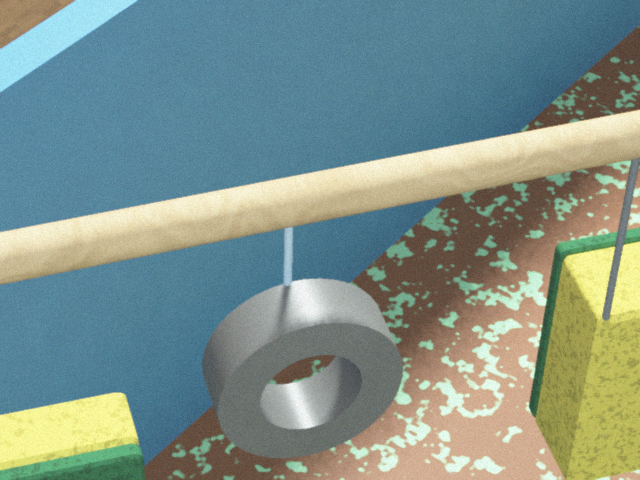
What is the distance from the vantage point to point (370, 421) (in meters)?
0.562

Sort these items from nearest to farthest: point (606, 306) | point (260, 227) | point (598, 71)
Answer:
point (260, 227)
point (606, 306)
point (598, 71)

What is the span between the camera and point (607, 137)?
0.531m

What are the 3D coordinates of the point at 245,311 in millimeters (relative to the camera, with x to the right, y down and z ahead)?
(-22, 21, 535)

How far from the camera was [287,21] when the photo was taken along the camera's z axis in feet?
2.897

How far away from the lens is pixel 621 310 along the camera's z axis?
59.6cm

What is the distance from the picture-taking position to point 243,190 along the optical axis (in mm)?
508

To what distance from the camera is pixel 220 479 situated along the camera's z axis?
966mm

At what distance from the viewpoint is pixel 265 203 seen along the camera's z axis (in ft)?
1.660

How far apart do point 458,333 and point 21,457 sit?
0.550 meters

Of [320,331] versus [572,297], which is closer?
[320,331]

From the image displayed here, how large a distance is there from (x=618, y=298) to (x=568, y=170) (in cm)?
8.3

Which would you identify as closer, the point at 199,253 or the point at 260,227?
the point at 260,227

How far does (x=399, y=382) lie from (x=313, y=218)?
6.9 centimetres

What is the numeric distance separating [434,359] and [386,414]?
51 millimetres

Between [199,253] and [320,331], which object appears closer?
[320,331]

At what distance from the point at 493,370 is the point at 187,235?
54.9cm

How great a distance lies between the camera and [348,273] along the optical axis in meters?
1.069

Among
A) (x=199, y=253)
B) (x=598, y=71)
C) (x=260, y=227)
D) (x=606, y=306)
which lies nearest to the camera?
(x=260, y=227)

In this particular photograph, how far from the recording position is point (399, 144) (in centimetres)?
104.7

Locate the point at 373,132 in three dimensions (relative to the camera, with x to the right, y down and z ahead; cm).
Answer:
(3.0, -6.0, 101.3)

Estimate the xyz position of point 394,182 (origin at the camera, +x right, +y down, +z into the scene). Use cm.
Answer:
(2.1, -1.6, 51.5)

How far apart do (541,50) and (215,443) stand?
0.348m
